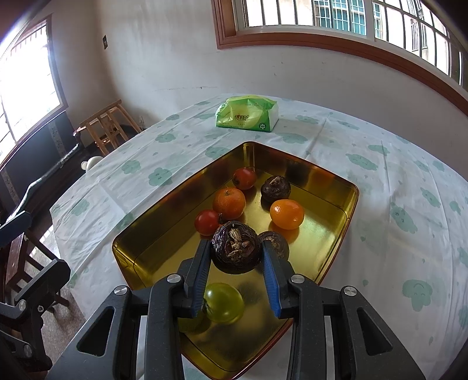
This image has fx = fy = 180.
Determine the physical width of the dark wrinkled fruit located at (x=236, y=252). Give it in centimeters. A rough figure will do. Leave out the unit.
3
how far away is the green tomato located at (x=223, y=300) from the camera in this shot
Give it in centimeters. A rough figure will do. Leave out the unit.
13
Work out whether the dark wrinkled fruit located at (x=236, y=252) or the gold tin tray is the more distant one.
gold tin tray
